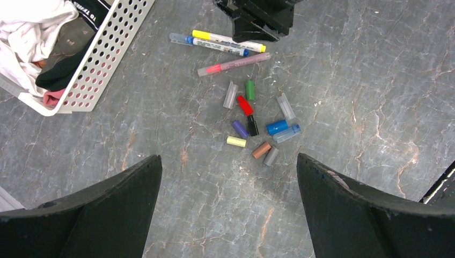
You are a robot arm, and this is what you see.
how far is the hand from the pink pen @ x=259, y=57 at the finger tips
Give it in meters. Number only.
0.258
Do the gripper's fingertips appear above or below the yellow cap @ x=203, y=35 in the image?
Below
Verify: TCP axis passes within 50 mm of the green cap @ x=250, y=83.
No
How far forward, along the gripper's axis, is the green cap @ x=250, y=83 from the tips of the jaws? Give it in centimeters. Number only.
20.8
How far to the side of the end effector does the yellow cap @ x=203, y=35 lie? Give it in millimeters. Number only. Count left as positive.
42
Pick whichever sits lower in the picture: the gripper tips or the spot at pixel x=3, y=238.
The spot at pixel x=3, y=238
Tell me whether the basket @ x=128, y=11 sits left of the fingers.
Yes
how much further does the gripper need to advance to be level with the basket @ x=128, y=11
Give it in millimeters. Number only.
282
